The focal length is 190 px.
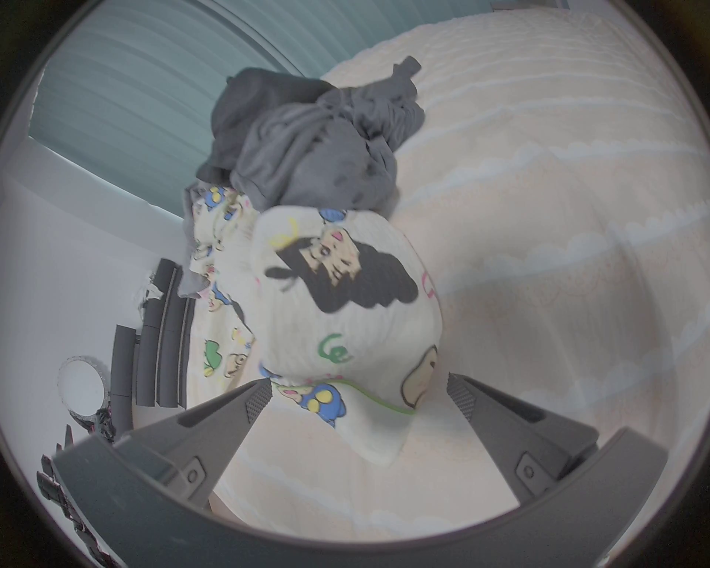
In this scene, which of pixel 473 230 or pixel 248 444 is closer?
pixel 473 230

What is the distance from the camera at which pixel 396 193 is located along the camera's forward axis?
15.2 centimetres

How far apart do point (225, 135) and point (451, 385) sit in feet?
0.934

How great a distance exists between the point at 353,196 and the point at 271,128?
3.14 inches

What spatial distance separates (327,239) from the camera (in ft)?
0.308

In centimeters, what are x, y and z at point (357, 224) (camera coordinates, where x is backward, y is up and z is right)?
(-11.3, 3.6, 0.2)

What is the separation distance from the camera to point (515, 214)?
95 millimetres

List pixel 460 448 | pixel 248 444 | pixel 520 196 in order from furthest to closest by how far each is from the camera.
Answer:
pixel 248 444, pixel 520 196, pixel 460 448

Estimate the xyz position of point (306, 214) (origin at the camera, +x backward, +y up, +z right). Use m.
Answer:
(-0.101, 0.039, -0.027)

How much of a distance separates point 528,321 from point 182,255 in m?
0.423

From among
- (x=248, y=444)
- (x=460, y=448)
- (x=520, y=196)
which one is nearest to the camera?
(x=460, y=448)

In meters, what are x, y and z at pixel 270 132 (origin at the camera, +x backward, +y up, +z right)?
(-0.104, 0.104, -0.058)

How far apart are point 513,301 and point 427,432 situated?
0.085 m

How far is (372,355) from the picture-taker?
91 mm

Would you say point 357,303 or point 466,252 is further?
point 466,252

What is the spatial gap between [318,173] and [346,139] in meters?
0.033

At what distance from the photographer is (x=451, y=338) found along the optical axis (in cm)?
9.7

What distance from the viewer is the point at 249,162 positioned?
107 mm

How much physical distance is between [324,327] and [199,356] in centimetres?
38.2

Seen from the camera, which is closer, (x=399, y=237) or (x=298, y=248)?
(x=298, y=248)

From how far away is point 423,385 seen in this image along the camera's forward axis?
94 mm

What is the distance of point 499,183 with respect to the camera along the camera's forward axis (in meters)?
0.105

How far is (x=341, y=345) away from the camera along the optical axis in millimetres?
84
